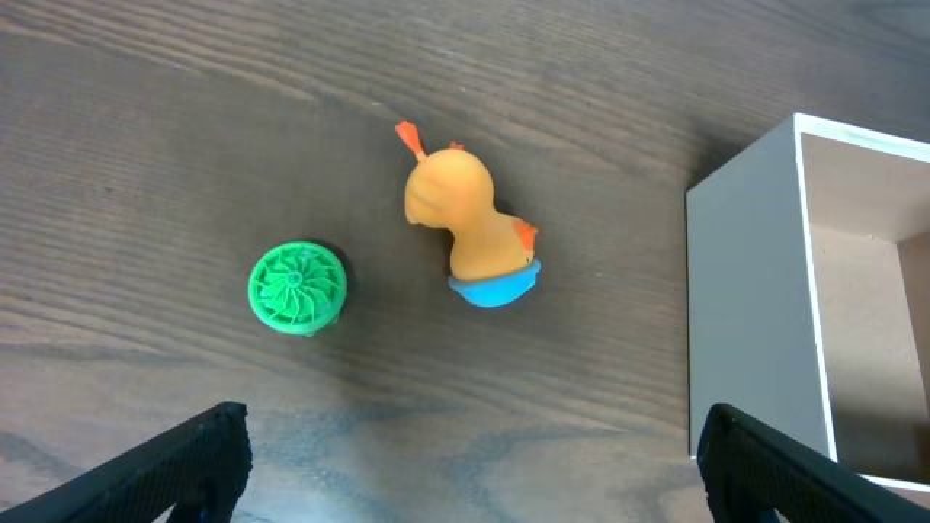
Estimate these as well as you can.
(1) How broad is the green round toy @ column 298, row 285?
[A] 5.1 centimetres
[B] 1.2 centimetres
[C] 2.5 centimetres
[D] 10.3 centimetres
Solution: [A]
